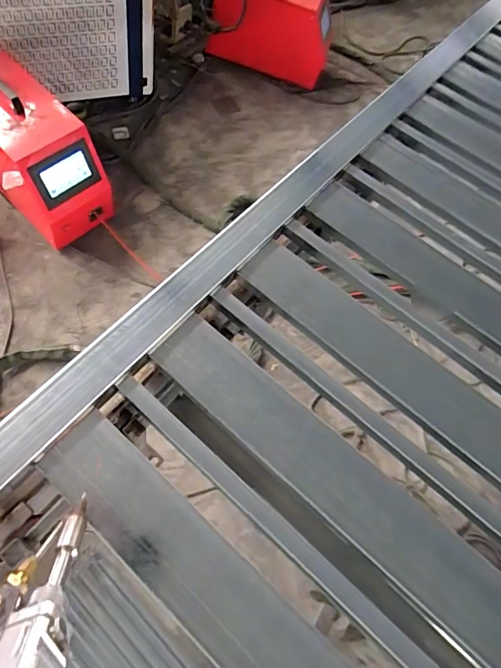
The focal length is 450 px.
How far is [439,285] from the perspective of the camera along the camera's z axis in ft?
2.203

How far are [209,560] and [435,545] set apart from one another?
22.8cm

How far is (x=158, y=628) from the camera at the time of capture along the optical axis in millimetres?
1125

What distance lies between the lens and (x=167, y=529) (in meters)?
0.456

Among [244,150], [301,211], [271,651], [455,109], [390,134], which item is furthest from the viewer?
[244,150]

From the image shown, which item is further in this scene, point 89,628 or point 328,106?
point 328,106

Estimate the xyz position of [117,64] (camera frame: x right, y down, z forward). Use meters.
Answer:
(-0.533, -1.084, 1.654)

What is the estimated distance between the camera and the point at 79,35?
150.4 cm

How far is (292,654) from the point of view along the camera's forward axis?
17.27 inches

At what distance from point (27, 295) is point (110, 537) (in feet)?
3.874

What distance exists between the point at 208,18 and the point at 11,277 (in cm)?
146.5

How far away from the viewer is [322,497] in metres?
0.503

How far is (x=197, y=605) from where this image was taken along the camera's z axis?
0.440 m

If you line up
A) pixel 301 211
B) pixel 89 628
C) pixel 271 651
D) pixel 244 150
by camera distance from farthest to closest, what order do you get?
pixel 244 150 > pixel 89 628 > pixel 301 211 > pixel 271 651

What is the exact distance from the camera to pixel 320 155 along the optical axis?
2.283 ft

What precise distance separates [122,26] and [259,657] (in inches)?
73.60

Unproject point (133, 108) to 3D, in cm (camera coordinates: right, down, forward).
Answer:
(-52.1, -101.2, 187.3)

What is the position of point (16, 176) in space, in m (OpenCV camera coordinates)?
(-0.873, -0.591, 1.549)

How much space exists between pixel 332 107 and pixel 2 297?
170.4 cm

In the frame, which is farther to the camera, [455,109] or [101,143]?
[101,143]

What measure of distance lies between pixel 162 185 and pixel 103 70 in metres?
0.525

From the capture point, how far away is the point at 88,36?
1.517 meters

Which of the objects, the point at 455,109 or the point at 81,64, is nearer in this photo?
the point at 455,109
